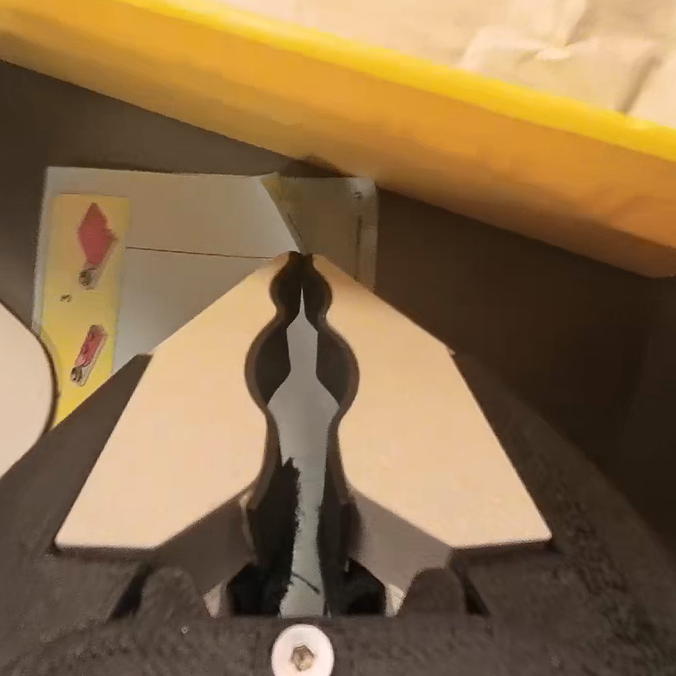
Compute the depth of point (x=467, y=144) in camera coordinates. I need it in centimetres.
9.5cm
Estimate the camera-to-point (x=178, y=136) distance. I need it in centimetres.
18.5cm
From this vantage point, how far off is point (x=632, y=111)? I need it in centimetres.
11.3cm
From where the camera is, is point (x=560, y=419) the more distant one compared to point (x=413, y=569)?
yes
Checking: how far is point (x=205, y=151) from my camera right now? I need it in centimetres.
18.4cm
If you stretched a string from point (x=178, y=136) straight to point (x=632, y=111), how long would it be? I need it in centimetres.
14.6cm
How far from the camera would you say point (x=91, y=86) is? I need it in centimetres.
17.7cm
